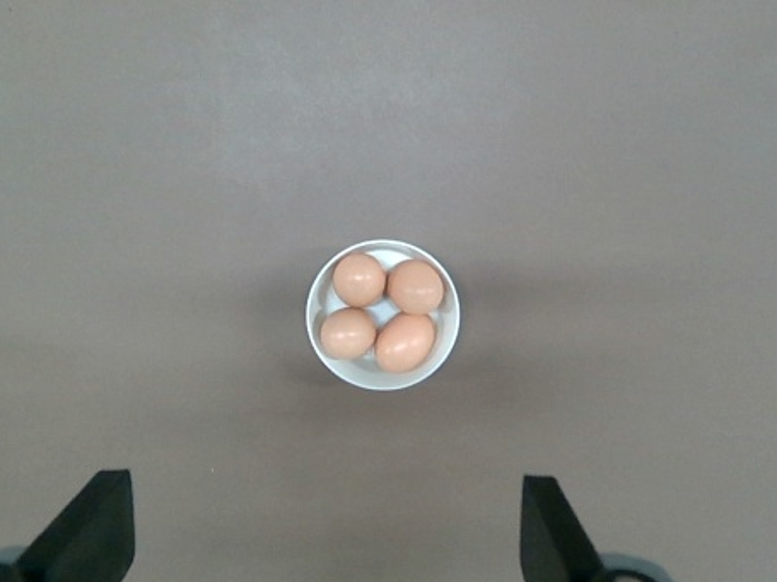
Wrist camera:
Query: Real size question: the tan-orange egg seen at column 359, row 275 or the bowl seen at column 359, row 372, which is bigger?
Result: bowl
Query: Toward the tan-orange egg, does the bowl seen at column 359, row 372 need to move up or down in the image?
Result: up
